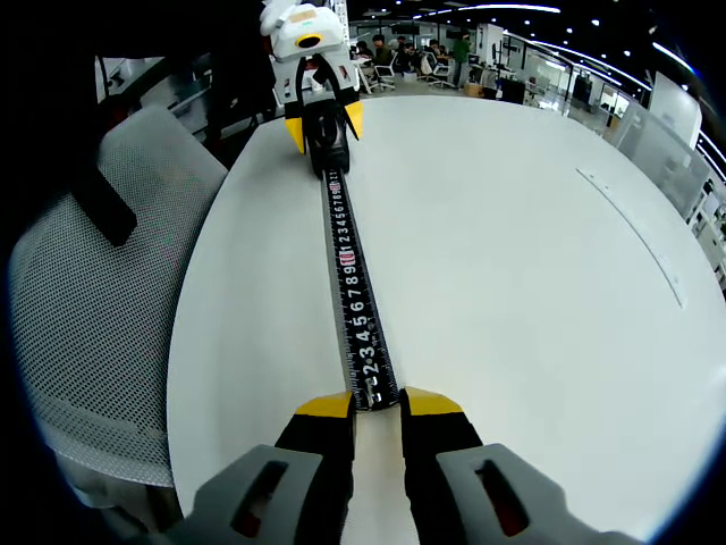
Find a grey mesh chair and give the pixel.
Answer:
(102, 307)

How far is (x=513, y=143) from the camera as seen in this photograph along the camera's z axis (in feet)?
1.038

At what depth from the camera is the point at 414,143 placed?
1.002 ft

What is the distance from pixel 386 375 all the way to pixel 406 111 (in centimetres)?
50.0

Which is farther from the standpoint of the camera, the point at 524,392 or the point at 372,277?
the point at 372,277

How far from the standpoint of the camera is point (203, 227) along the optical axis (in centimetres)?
23.9

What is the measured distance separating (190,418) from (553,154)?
60.0 cm

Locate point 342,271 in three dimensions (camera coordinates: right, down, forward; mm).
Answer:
(-20, -5, 165)

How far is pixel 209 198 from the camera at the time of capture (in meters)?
0.292

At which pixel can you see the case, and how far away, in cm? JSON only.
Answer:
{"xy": [328, 135], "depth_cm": 22.2}

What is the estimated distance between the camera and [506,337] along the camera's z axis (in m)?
0.139

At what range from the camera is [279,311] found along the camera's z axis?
0.164m

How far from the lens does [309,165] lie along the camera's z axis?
29.0cm

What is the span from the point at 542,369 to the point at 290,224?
0.242 meters

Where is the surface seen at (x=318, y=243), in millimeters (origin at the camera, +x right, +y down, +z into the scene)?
(-46, -30, 200)

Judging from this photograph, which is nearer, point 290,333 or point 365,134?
point 290,333

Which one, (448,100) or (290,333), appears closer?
(290,333)

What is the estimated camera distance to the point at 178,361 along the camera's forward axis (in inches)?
5.58

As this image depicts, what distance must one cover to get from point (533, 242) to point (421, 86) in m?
4.932
